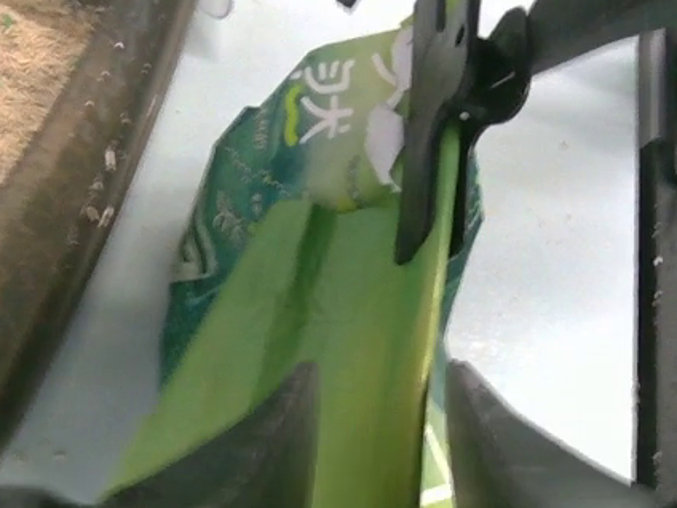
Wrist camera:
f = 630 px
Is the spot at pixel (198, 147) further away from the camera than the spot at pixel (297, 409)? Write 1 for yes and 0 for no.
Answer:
1
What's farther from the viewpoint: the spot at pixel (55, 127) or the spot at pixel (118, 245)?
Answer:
spot at pixel (118, 245)
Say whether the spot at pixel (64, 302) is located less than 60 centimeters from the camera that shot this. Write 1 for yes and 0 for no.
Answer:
1
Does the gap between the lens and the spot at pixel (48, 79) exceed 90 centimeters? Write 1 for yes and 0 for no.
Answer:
0
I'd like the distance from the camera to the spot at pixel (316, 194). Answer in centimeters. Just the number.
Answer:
21.7
